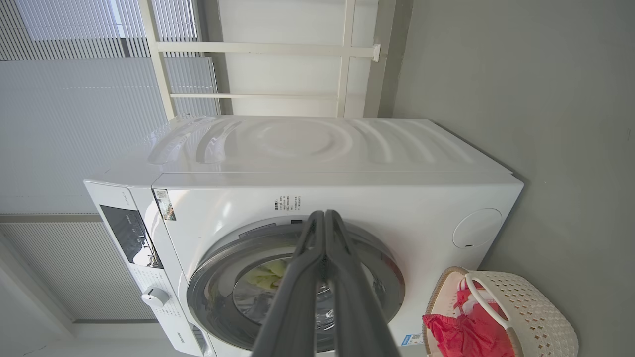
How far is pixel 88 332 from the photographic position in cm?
165.4

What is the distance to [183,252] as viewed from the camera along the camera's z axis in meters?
0.456

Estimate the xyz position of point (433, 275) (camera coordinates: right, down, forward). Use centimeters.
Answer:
(25.5, 21.7, 53.2)

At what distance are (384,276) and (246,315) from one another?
35.3 cm

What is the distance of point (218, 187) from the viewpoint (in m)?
0.394

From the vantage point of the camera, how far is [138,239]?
17.58 inches

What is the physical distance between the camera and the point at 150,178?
16.12 inches

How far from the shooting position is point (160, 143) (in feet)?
1.732

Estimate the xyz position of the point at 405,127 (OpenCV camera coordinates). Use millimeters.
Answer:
(237, -136, 657)

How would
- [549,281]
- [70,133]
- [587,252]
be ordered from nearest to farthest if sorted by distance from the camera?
[587,252] → [549,281] → [70,133]

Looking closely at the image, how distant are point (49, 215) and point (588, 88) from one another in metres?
2.085

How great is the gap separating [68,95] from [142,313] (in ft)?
4.908

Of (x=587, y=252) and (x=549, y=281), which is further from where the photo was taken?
(x=549, y=281)

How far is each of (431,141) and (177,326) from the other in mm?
772

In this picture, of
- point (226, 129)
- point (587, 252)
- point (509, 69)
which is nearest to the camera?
point (587, 252)

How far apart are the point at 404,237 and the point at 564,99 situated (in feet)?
1.121

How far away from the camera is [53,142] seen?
1.068 meters

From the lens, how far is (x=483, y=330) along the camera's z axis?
396 mm

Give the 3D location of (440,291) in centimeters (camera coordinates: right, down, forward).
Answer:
(26.3, 24.6, 51.8)

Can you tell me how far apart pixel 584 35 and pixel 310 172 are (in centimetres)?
46.3

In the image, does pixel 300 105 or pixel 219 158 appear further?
pixel 300 105

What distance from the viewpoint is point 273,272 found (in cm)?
50.8

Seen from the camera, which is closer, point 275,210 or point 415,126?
point 275,210
